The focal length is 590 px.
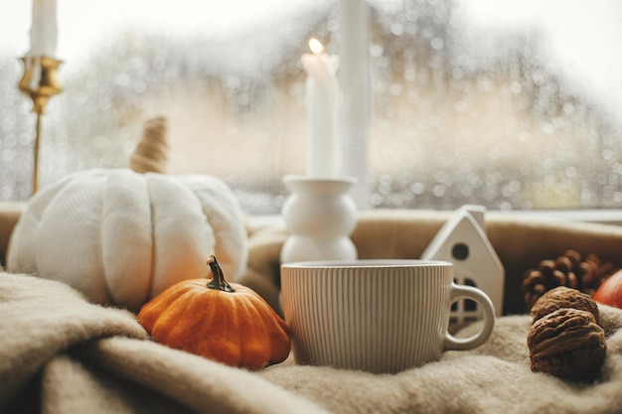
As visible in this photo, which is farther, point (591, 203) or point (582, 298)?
point (591, 203)

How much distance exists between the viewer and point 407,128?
1.30 meters

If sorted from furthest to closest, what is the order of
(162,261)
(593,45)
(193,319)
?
(593,45), (162,261), (193,319)

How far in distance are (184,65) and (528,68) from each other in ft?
2.44

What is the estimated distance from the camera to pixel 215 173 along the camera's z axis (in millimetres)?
1308

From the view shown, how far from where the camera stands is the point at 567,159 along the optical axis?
4.07ft

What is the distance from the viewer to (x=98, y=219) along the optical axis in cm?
63

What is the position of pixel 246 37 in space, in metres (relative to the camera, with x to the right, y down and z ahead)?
(-0.14, -0.38, 1.31)

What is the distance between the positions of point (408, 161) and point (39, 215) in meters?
0.81

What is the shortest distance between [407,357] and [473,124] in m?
0.87

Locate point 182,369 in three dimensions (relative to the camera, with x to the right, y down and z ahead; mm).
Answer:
(-76, 97, 350)

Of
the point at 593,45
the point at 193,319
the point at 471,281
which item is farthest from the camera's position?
the point at 593,45

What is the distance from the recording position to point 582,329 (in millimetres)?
463

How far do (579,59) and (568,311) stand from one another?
92 centimetres

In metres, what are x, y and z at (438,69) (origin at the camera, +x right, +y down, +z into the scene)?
(0.28, -0.30, 1.30)

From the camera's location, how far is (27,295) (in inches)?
18.6

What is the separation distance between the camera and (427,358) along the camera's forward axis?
52 cm

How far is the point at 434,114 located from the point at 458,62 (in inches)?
4.9

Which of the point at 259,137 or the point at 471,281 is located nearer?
the point at 471,281

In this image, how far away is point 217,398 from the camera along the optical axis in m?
0.33

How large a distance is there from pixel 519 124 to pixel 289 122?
0.49 m

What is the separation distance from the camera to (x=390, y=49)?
1.31 meters
